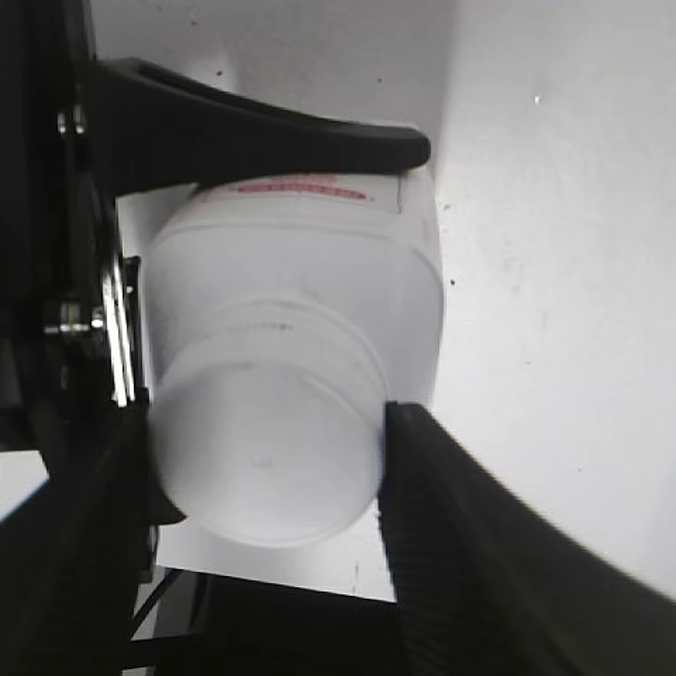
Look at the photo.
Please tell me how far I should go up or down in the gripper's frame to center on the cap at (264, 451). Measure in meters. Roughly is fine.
up: 0.01

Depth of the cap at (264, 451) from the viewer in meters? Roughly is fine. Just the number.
0.10

